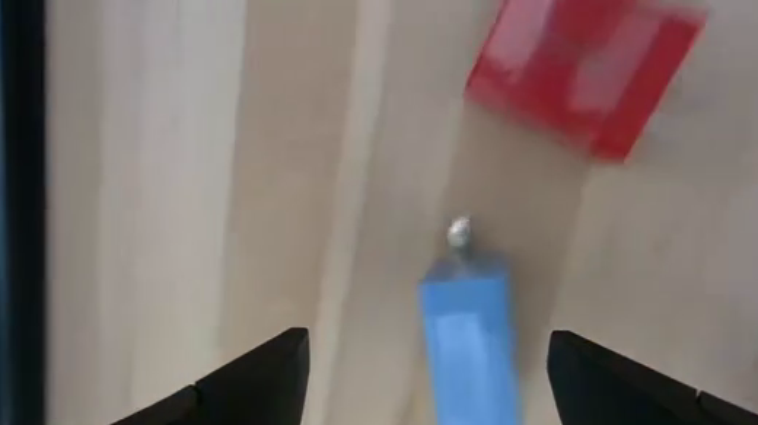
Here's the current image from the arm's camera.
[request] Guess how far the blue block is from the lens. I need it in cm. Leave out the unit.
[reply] 15.2
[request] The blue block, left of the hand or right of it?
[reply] right
